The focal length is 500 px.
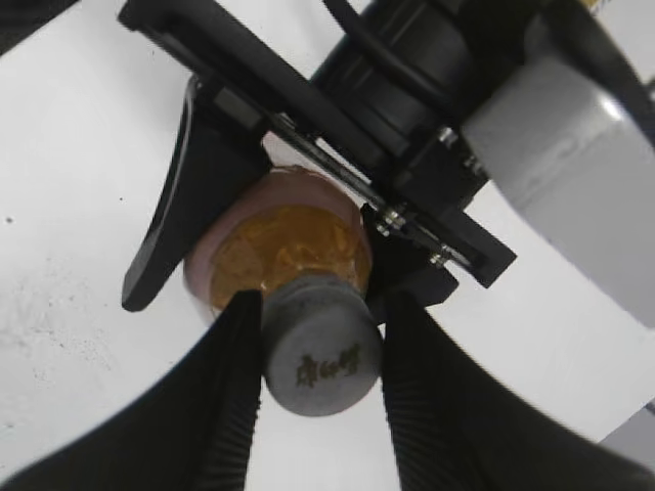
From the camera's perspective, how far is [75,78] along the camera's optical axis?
0.894ft

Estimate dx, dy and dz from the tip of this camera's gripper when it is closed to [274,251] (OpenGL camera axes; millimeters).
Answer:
(-14, 19, -16)

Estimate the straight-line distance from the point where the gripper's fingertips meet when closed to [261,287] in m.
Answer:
0.024

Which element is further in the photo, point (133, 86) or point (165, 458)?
point (133, 86)

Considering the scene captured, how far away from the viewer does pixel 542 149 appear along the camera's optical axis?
7.9cm

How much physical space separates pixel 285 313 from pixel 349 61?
0.066 metres

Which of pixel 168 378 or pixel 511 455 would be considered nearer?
pixel 511 455

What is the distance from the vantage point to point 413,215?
144mm

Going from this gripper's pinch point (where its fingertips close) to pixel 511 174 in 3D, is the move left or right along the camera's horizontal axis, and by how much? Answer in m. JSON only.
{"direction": "right", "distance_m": 0.030}

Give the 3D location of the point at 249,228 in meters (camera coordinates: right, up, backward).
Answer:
(-0.022, -0.001, -0.139)

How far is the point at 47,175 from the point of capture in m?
0.283

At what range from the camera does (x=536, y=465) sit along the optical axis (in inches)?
2.30

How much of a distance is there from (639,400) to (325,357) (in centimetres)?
47.3

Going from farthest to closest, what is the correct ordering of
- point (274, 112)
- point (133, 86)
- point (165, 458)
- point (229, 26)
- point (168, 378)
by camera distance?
point (133, 86) → point (274, 112) → point (229, 26) → point (168, 378) → point (165, 458)

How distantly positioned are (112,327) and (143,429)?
0.276 meters

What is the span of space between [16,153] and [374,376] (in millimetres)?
253

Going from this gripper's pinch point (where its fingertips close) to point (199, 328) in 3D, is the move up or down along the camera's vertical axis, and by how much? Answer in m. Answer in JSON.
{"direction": "down", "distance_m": 0.042}

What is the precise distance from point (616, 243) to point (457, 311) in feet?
0.999

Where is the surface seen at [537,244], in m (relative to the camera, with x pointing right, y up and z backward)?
(0.158, -0.014, -0.383)

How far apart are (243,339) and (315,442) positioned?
0.324 meters

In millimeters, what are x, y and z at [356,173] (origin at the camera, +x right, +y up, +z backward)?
(8, 17, -155)

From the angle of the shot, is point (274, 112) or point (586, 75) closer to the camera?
point (586, 75)

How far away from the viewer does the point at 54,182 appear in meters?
0.285

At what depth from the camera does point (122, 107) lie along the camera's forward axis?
0.927 feet

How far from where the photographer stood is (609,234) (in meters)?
0.087

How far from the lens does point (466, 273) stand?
14.71 inches

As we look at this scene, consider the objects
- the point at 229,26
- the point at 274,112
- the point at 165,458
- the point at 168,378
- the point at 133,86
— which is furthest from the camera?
the point at 133,86
